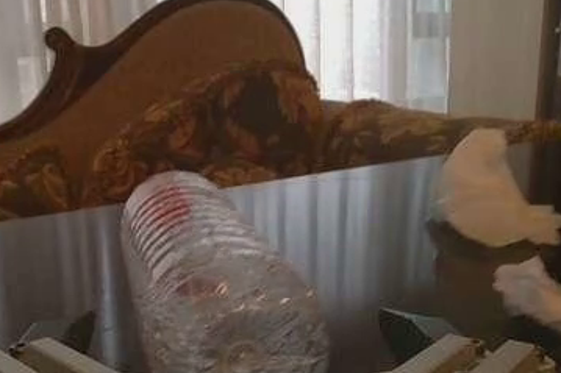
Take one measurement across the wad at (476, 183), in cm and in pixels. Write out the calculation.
True size ≈ 7.7 cm
Edges: (453, 151), (519, 242)
Size in pixels = sqrt((519 - 453)^2 + (242 - 151)^2) = 112 px
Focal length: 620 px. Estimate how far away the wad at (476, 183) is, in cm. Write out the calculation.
Distance from the camera = focal length * true size / size in pixels = 620 * 7.7 / 112 = 42.6 cm
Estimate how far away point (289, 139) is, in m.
1.690
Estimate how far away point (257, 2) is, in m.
1.915
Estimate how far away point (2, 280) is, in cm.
33.9
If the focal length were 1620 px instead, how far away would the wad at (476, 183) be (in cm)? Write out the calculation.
Distance from the camera = focal length * true size / size in pixels = 1620 * 7.7 / 112 = 111.4 cm
